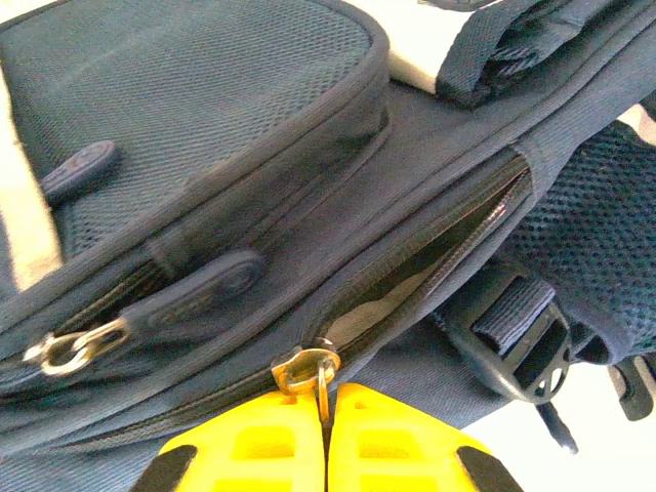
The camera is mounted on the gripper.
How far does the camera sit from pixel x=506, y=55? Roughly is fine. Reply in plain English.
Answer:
Roughly 10 centimetres from the viewpoint.
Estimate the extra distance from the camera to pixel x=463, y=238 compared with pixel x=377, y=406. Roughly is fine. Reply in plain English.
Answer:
Around 2 centimetres, I think.
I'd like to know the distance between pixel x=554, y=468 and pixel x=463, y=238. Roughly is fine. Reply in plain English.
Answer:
My estimate is 14 centimetres.
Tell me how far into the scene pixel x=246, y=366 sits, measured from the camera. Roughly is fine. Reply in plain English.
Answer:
The camera is 9 centimetres from pixel x=246, y=366.
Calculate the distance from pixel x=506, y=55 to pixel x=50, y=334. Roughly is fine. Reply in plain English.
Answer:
Close to 12 centimetres.
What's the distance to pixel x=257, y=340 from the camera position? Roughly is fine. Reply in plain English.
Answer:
Estimated at 9 centimetres.
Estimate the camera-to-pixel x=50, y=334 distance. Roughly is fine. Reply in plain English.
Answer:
8 centimetres or so.
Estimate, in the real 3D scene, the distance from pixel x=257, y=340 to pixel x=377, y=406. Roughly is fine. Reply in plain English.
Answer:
It comes to 3 centimetres.
